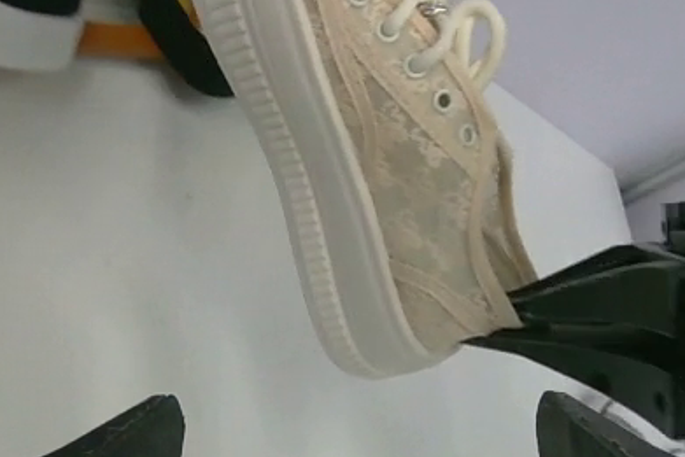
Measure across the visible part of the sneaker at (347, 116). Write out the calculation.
Physical size ~ 9.5 cm
Opposite edges: (263, 148), (498, 60)
Size in the image = sqrt((498 - 263)**2 + (148 - 60)**2) = 251 px
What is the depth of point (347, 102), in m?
0.24
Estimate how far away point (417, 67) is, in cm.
23.8
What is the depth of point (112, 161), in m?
0.44
